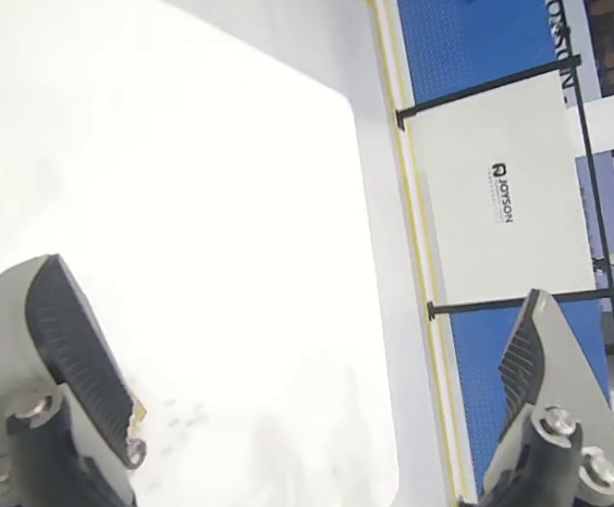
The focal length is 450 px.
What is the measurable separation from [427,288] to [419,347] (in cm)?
44.0

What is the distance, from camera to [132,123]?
0.30m

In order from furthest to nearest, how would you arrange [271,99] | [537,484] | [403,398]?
[403,398]
[271,99]
[537,484]

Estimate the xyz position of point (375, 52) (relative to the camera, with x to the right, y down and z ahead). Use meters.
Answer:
(0.459, -1.336, 2.982)

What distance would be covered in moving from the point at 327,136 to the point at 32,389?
52.0 centimetres

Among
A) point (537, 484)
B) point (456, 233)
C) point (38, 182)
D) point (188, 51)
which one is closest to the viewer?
point (537, 484)

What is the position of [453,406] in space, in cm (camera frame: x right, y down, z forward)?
(106.2, 110.7, 312.5)

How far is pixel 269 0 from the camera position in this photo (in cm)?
188.8

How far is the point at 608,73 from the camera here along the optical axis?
6170 mm

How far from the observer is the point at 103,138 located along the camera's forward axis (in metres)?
0.28

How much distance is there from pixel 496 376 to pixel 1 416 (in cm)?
329.1

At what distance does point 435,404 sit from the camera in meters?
3.17

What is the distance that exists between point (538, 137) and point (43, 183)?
305.3 cm

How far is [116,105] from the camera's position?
29.0cm

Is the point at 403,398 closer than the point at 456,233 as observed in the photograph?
Yes

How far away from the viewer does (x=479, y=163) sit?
9.665 ft

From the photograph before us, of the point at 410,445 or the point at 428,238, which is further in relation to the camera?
the point at 428,238

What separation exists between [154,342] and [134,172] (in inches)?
4.47

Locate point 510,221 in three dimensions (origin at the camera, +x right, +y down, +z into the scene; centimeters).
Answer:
(133.3, -20.8, 287.0)

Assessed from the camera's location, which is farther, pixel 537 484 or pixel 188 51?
pixel 188 51

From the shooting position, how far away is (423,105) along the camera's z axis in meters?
3.08

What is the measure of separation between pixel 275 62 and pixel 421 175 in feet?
9.36

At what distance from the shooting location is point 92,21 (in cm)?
28.1
